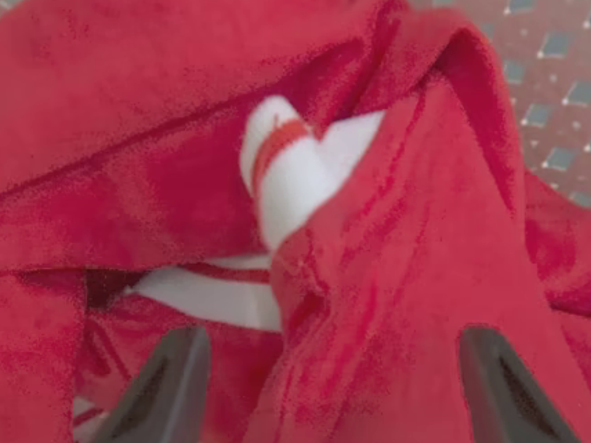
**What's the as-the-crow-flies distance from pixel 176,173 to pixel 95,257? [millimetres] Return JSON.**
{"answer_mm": 25}

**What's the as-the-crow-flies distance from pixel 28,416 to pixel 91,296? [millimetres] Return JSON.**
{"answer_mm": 29}

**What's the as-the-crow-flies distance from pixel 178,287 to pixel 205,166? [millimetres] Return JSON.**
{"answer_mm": 30}

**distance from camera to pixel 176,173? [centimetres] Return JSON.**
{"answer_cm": 13.2}

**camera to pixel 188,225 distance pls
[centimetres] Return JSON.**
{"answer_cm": 13.6}

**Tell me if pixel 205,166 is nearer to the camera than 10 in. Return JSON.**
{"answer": true}

